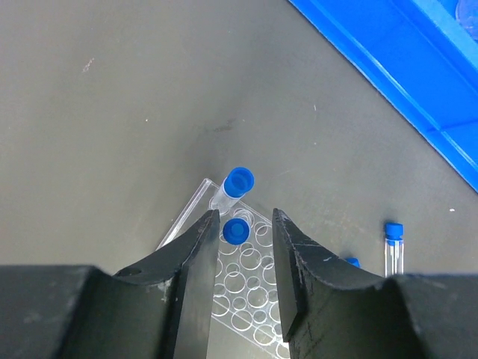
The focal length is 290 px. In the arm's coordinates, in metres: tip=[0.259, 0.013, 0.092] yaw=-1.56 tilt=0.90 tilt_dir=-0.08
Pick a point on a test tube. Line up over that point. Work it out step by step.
Test tube: pixel (393, 229)
Spot straight below the gripper: (235, 207)
Offset right in the image ≈ 0.124 m
Offset up in the image ≈ -0.018 m
Image right, in the arm's axes = (cos(yaw), sin(yaw)) = (cos(-1.56), sin(-1.56)) = (0.011, -1.000)
Image up, in the arm's axes = (-sin(yaw), cos(yaw)) = (1.000, 0.011)
Move = offset right × image right + offset up × image up = 0.124 × (0.011, -1.000) + (-0.018) × (1.000, 0.011) = (-0.017, -0.124) m
Goal = tip + move = (0.259, 0.013) + (-0.017, -0.124) = (0.242, -0.111) m
Length of the move = √((-0.017)² + (-0.124)²) = 0.125 m
Lined up already (within 0.02 m)? 0.125 ≥ 0.02, so no
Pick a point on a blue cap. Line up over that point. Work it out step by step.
Blue cap: pixel (240, 181)
Spot straight below the gripper: (235, 207)
Offset right in the image ≈ -0.003 m
Offset up in the image ≈ 0.018 m
Image right, in the arm's axes = (cos(yaw), sin(yaw)) = (cos(-1.56), sin(-1.56)) = (0.011, -1.000)
Image up, in the arm's axes = (-sin(yaw), cos(yaw)) = (1.000, 0.011)
Move = offset right × image right + offset up × image up = -0.003 × (0.011, -1.000) + 0.018 × (1.000, 0.011) = (0.018, 0.003) m
Goal = tip + move = (0.259, 0.013) + (0.018, 0.003) = (0.277, 0.016) m
Length of the move = √(0.018² + 0.003²) = 0.018 m
Lined up already (within 0.02 m)? 0.018 < 0.02, so yes
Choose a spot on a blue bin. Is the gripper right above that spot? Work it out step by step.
Blue bin: pixel (408, 45)
Spot straight below the gripper: (235, 207)
Offset right in the image ≈ 0.105 m
Offset up in the image ≈ 0.103 m
Image right, in the arm's axes = (cos(yaw), sin(yaw)) = (cos(-1.56), sin(-1.56)) = (0.011, -1.000)
Image up, in the arm's axes = (-sin(yaw), cos(yaw)) = (1.000, 0.011)
Move = offset right × image right + offset up × image up = 0.105 × (0.011, -1.000) + 0.103 × (1.000, 0.011) = (0.104, -0.104) m
Goal = tip + move = (0.259, 0.013) + (0.104, -0.104) = (0.363, -0.091) m
Length of the move = √(0.104² + (-0.104)²) = 0.147 m
Lined up (within 0.02 m)? 0.147 ≥ 0.02, so no
